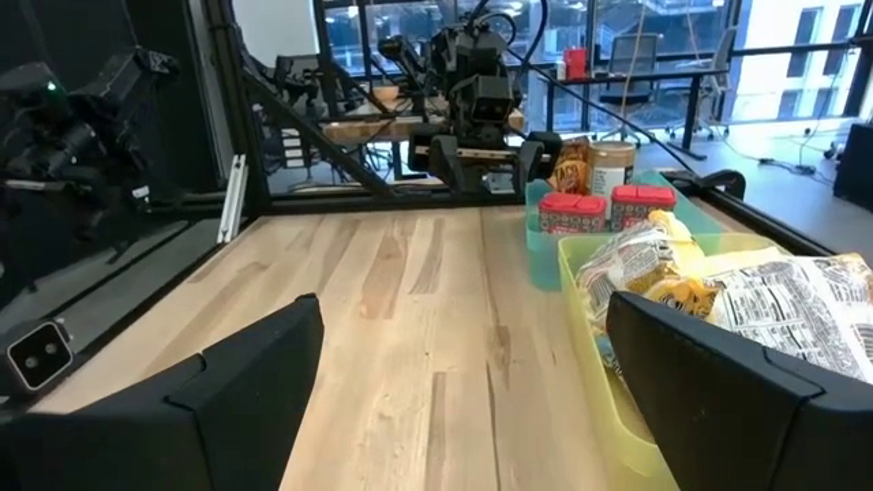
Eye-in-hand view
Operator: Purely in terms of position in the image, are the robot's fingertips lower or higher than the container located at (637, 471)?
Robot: Higher.
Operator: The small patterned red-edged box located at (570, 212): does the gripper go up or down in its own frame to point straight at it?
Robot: Down.
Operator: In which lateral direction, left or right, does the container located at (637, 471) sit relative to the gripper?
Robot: Right.
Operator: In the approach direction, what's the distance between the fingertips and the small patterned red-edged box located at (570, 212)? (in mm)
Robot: Around 346 mm.
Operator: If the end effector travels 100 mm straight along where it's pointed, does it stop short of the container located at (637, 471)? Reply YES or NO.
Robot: NO.
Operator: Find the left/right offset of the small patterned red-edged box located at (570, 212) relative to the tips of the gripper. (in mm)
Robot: Right by 131 mm.
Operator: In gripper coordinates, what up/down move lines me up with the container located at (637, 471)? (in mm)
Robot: Down by 132 mm.
